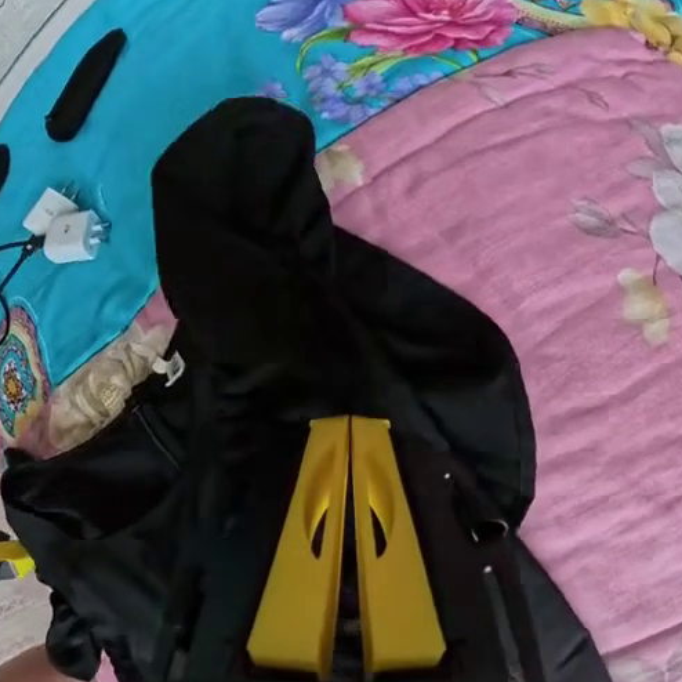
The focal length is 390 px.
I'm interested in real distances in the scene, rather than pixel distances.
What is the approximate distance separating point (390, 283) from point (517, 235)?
72 millimetres

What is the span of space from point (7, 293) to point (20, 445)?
7.07 inches

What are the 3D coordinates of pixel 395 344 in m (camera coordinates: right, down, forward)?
(0.029, 0.001, 0.204)

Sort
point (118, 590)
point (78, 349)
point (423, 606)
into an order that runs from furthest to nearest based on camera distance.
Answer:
1. point (78, 349)
2. point (118, 590)
3. point (423, 606)

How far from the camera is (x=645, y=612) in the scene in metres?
0.14

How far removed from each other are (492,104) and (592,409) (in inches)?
7.14

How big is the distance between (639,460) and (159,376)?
305mm

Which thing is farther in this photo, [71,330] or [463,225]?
[71,330]

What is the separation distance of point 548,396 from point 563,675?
164 millimetres

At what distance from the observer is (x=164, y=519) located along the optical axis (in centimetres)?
23.6

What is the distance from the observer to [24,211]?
0.36 meters

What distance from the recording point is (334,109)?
238mm

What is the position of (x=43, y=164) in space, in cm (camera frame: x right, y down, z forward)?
(-34.4, -22.6, 36.2)

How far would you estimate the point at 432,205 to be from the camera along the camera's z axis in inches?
8.20

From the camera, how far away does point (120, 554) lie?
231mm

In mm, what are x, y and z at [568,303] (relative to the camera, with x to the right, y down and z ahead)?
(114, -23, 179)

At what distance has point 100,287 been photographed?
11.97 inches

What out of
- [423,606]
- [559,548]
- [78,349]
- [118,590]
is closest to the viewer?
[423,606]

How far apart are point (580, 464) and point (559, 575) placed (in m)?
0.06

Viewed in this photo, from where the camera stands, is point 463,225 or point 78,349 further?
point 78,349

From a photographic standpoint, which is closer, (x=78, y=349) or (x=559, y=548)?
(x=559, y=548)

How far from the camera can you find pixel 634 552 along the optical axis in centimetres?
14.9

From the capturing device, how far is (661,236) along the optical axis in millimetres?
165
